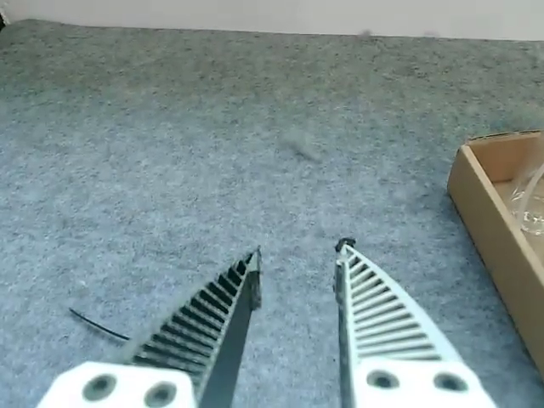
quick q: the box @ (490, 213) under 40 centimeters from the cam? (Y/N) Y
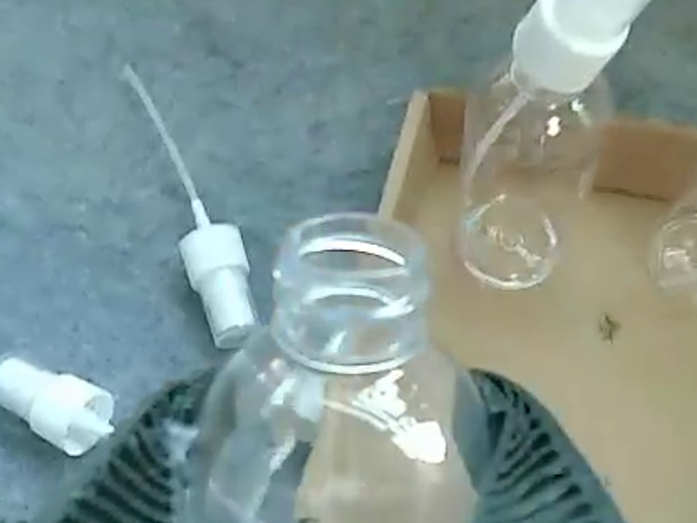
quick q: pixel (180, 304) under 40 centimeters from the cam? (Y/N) Y
